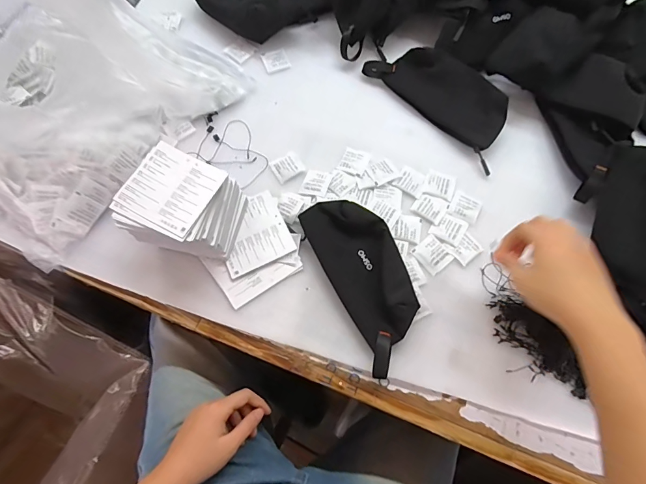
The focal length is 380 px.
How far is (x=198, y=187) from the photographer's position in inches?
17.16

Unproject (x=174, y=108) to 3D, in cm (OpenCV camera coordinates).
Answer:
(-21.4, -19.2, 54.3)

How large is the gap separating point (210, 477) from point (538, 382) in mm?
382

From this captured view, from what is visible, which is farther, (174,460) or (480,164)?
(480,164)

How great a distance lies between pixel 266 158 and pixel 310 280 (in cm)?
19.7

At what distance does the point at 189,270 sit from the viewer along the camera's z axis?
19.19 inches

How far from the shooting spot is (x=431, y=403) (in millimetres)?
428

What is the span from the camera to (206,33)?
2.227ft

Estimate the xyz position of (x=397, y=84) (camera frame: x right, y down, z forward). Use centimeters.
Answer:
(11.6, -24.4, 58.6)

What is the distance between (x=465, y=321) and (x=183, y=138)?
0.47m

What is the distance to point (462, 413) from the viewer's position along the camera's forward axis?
423 millimetres

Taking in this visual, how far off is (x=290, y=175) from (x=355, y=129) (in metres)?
0.12

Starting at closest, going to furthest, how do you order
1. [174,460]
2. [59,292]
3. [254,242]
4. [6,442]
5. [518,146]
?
[174,460]
[254,242]
[518,146]
[59,292]
[6,442]

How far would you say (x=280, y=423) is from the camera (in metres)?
1.05

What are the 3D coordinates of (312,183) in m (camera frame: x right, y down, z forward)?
(-0.015, -0.082, 0.523)

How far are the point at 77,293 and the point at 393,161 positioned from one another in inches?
22.96

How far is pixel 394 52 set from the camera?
634 millimetres

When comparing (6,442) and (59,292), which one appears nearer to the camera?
(59,292)

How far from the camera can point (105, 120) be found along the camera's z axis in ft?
1.62

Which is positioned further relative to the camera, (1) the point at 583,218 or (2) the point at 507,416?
(1) the point at 583,218

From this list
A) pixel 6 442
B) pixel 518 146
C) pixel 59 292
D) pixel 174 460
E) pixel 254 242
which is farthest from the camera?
pixel 6 442

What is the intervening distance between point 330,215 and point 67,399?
738 mm

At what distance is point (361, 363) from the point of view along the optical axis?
438mm
